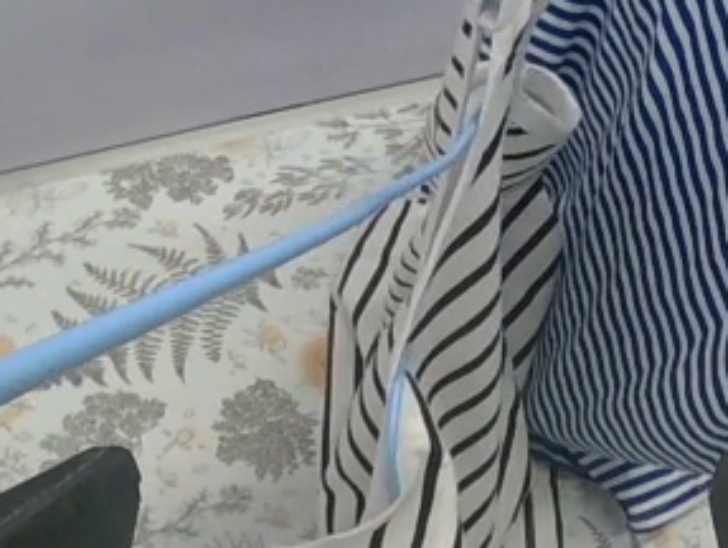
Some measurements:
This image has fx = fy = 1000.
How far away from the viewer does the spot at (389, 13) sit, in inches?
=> 26.8
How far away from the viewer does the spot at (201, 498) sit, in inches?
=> 21.5
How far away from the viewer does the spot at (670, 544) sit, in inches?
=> 21.6
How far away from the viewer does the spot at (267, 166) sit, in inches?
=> 26.6
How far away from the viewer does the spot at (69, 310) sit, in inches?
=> 23.8
